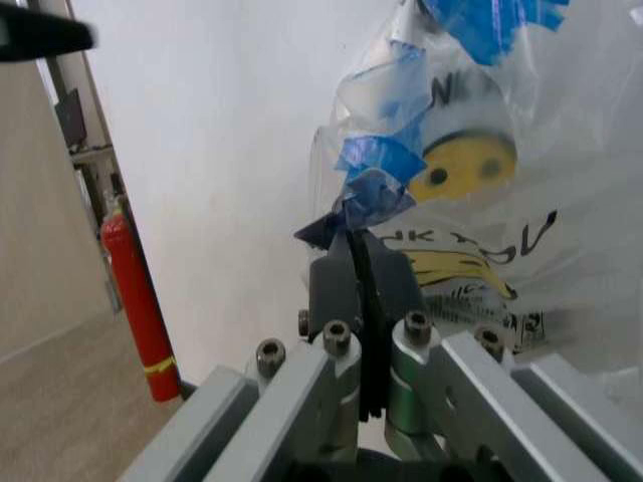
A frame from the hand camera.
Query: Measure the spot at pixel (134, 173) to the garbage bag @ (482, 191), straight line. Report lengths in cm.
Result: 75.0 cm
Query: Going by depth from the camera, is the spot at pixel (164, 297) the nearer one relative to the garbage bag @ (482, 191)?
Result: Nope
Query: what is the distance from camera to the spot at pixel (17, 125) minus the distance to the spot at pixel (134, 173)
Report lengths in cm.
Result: 76.3 cm
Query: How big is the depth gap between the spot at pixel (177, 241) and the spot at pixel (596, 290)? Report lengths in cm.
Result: 42.3 cm
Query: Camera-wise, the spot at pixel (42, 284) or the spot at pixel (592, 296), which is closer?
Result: The spot at pixel (592, 296)
